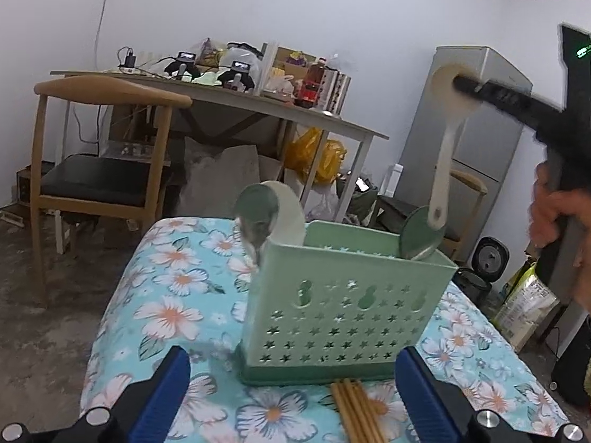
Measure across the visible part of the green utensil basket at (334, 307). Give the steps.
Real size ≈ 15.1 cm
Opposite edges: (332, 380), (363, 227)
Size in the image = √((363 - 332)² + (380 - 227)²) = 156 px
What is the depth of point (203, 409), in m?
0.231
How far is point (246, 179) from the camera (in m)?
1.590
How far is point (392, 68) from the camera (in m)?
2.034
